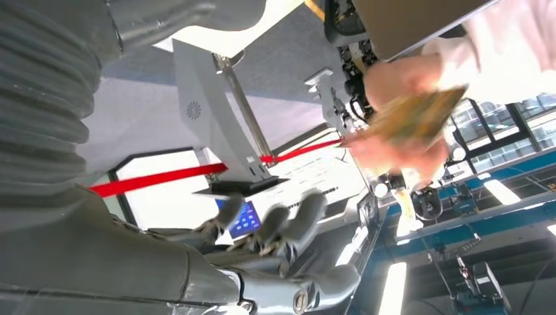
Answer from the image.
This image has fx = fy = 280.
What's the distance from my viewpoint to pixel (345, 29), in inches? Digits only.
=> 32.5
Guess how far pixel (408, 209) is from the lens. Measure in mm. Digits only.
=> 1761
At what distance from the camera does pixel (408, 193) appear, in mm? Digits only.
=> 1729
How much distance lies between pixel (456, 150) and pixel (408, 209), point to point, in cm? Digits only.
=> 45.3
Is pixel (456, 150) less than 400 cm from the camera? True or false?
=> true
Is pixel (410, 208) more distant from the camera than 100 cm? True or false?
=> true
